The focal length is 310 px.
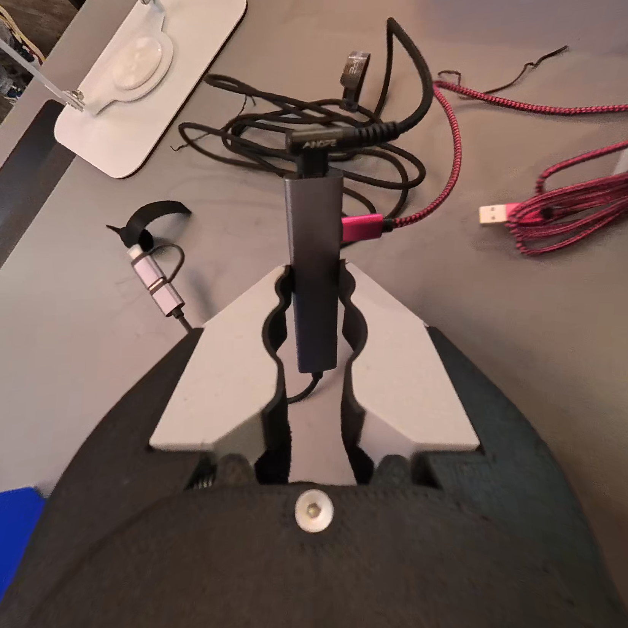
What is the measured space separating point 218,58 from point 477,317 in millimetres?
331

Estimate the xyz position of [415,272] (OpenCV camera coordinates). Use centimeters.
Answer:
(6.4, -2.6, 19.1)

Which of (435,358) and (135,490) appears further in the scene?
(435,358)

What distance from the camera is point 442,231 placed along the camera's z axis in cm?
19.0

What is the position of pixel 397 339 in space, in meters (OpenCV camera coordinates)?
(0.024, 0.007, 0.090)

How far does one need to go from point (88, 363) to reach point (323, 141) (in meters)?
0.27

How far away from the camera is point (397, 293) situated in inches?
7.56

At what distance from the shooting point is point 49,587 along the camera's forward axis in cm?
4.7

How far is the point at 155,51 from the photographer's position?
300 millimetres

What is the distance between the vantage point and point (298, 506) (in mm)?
52

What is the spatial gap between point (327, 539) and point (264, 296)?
0.247 ft

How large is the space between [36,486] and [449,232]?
36.8 cm

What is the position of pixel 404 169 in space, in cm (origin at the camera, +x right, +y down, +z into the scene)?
(6.1, -9.7, 20.0)

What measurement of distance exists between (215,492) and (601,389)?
0.612ft

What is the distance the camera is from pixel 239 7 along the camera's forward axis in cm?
28.5

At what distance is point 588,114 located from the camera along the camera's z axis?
0.17 meters

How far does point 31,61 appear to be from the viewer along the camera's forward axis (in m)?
1.67

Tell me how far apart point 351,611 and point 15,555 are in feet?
0.88

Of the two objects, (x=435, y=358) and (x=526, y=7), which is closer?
(x=435, y=358)

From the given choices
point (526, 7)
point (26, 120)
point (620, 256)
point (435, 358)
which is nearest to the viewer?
point (435, 358)

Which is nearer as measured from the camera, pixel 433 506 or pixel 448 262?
pixel 433 506

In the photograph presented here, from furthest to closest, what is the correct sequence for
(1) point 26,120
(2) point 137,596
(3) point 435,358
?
(1) point 26,120 → (3) point 435,358 → (2) point 137,596

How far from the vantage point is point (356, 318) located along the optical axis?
3.94 inches
